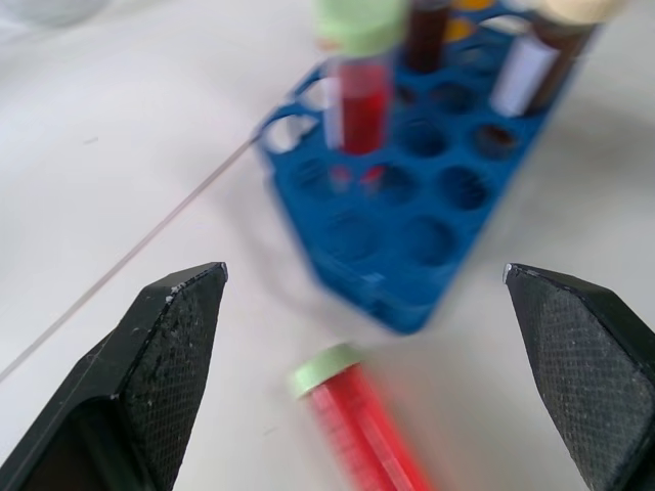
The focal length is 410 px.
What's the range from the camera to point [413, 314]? About 209 mm.
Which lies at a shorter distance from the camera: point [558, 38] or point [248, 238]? Point [558, 38].
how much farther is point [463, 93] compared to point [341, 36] About 79 mm.
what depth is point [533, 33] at About 176 mm.
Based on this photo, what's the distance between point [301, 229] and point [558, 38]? About 139 mm.
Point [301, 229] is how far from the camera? About 196 mm.
